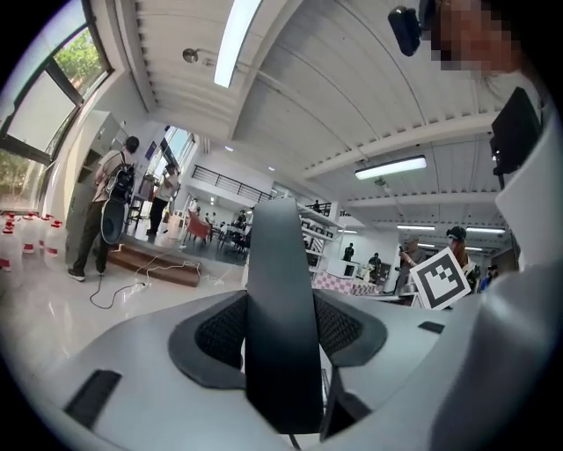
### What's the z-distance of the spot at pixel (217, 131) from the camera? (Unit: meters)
2.18

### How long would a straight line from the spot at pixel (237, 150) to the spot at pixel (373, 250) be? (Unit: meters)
6.05

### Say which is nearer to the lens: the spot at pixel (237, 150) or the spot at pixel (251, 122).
spot at pixel (251, 122)

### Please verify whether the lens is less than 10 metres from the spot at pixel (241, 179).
Yes

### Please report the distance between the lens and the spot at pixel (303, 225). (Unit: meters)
2.91

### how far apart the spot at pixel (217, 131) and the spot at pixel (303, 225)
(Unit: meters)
2.67

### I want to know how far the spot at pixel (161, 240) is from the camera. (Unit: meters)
2.31

